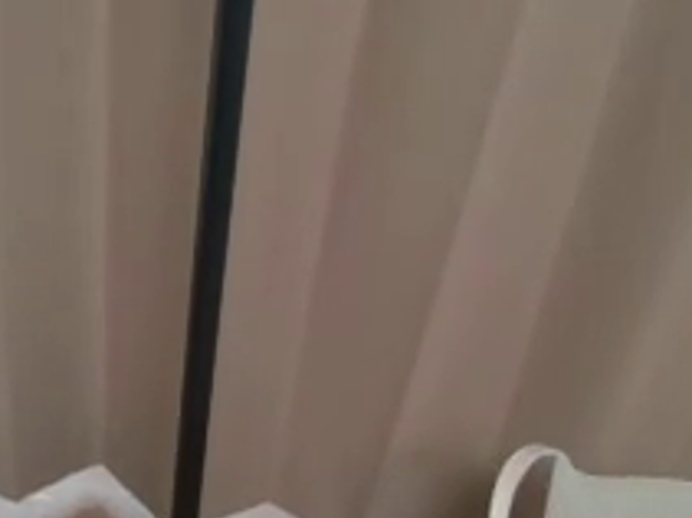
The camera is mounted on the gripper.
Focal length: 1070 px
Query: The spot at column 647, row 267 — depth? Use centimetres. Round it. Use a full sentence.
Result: The distance from the camera to the spot at column 647, row 267 is 92 centimetres.
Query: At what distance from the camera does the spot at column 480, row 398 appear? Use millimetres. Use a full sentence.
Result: Along the camera's viewing axis, the spot at column 480, row 398 is 1032 millimetres out.
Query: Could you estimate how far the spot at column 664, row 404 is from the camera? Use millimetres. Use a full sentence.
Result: From where the picture was taken, the spot at column 664, row 404 is about 1001 millimetres away.
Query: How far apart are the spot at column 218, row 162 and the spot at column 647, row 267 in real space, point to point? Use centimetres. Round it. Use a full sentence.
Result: The actual distance between the spot at column 218, row 162 and the spot at column 647, row 267 is close to 43 centimetres.
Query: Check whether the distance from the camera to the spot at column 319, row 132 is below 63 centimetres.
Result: no
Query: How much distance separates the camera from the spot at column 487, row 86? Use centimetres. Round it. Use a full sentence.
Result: The spot at column 487, row 86 sits 86 centimetres from the camera.
